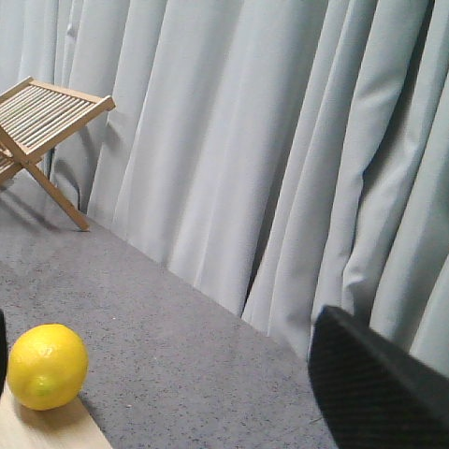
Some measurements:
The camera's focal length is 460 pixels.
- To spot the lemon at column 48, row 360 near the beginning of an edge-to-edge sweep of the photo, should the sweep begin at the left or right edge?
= left
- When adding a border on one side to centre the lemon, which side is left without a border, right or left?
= right
